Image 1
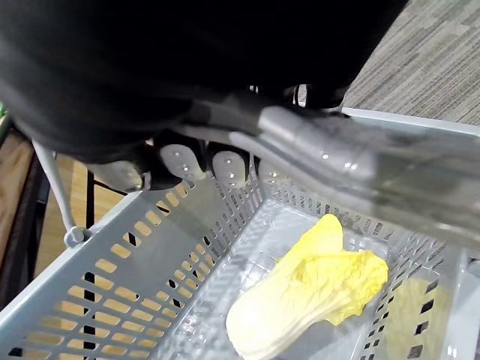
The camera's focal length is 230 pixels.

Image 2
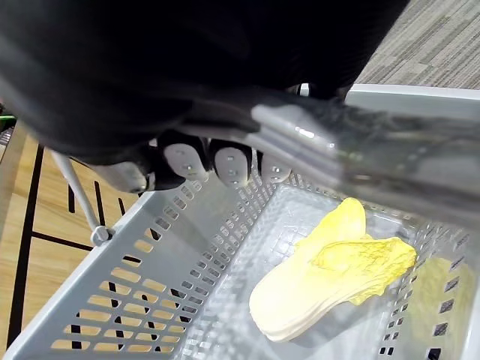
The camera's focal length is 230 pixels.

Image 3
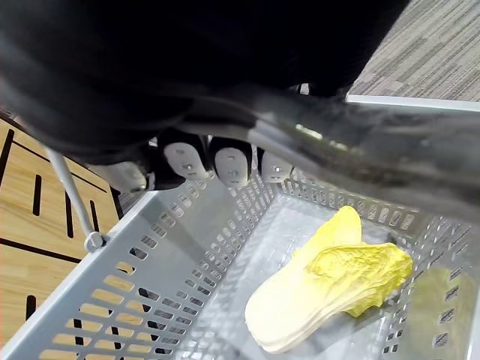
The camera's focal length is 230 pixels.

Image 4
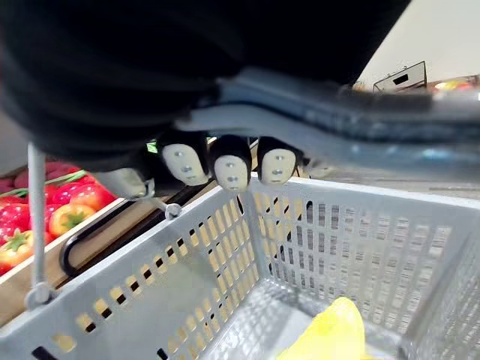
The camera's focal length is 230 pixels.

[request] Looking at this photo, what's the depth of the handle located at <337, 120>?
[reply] Around 5.6 centimetres.
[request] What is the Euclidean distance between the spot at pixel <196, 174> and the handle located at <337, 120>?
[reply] Somewhere around 5.2 centimetres.
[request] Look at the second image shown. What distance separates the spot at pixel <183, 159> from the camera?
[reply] 8.6 centimetres.
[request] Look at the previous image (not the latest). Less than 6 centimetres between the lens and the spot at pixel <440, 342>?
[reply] no
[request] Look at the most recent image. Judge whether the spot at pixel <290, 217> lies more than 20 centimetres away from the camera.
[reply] yes
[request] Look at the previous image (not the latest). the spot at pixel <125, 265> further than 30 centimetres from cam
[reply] no
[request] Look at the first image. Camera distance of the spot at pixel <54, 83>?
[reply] The depth is 4.7 centimetres.
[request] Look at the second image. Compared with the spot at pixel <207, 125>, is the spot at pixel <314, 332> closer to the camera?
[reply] no
